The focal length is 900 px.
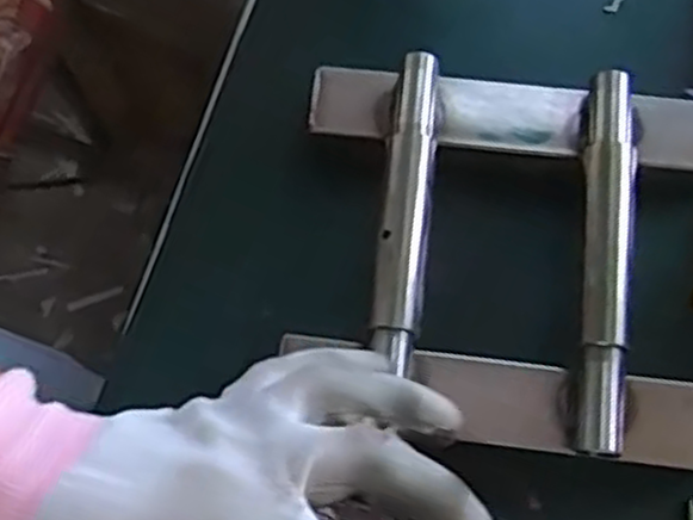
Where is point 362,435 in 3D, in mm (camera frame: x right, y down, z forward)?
(4, 51, 261)

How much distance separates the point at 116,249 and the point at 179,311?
79.6 centimetres

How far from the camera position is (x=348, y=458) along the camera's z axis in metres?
0.258

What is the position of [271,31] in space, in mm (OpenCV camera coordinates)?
(-45, -137, 542)

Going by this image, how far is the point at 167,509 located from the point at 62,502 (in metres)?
0.029

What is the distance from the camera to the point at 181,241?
48.0cm

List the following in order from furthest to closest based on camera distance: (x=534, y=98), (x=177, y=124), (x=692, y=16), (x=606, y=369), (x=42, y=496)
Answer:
(x=177, y=124), (x=692, y=16), (x=534, y=98), (x=606, y=369), (x=42, y=496)

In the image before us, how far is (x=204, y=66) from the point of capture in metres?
0.931

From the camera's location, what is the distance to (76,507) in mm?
241

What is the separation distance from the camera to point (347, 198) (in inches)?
17.99

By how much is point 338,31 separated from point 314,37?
0.58 inches

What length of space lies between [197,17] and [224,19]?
0.094ft

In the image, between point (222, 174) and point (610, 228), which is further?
point (222, 174)

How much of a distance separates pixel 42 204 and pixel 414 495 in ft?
3.534

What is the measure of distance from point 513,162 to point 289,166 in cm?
11.4

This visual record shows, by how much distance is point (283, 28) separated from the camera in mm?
542

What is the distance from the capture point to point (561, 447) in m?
0.396

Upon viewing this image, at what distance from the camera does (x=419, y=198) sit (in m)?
0.419

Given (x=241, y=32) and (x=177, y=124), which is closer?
(x=241, y=32)

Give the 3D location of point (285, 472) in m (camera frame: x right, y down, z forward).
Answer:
(-0.017, 0.061, 0.258)

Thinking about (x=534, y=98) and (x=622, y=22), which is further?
(x=622, y=22)

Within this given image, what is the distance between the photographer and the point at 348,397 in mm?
281

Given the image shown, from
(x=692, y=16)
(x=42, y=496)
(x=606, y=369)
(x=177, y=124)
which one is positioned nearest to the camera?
(x=42, y=496)
